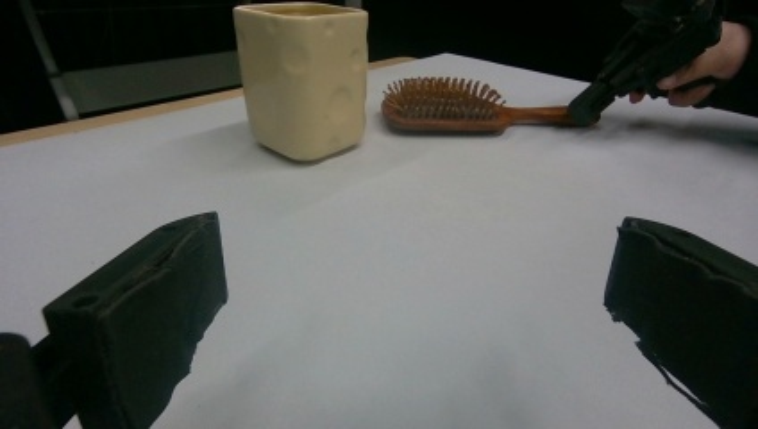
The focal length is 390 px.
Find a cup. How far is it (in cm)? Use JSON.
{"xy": [301, 40], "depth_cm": 26.6}
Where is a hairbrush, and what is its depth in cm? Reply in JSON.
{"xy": [438, 104], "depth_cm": 39.0}
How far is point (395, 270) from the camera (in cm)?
21.9
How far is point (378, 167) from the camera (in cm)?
32.7
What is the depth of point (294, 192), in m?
0.286
